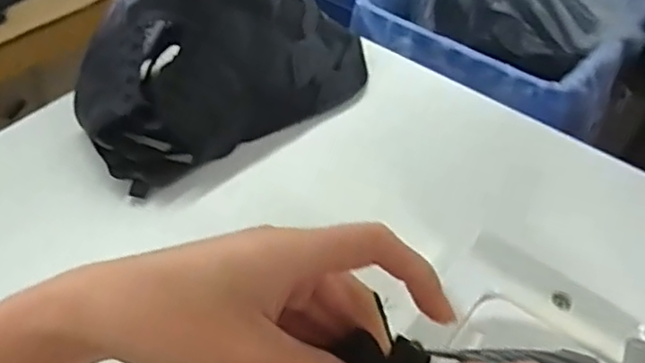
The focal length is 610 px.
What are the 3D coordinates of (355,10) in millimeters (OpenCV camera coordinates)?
(62, -324, 1151)

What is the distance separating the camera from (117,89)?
527 mm

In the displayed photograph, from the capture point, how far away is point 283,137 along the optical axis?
60.4 centimetres

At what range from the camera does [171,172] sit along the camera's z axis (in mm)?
543

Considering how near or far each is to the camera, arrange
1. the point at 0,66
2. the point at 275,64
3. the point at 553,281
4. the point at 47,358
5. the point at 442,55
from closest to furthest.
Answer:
the point at 47,358, the point at 553,281, the point at 275,64, the point at 0,66, the point at 442,55

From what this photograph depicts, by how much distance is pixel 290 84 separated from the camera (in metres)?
0.601

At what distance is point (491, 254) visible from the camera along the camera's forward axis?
516mm

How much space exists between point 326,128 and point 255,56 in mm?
112

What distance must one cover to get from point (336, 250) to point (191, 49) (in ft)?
1.098

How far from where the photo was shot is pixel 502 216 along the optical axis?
1.770 ft

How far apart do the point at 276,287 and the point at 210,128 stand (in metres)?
0.323

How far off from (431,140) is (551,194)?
0.378ft

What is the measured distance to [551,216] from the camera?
0.531m

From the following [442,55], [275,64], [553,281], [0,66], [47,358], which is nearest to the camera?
[47,358]

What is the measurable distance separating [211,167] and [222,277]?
33.3 cm

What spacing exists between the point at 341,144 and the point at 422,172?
0.081m

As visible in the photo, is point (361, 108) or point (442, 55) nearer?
point (361, 108)

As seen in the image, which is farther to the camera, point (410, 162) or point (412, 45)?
point (412, 45)

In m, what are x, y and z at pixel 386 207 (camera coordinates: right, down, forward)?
(0.053, 0.021, 0.557)

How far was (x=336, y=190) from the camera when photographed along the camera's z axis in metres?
0.571

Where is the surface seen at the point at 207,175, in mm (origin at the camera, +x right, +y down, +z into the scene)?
(-105, -5, 551)

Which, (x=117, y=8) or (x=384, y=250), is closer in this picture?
(x=384, y=250)

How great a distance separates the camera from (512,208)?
0.543 meters
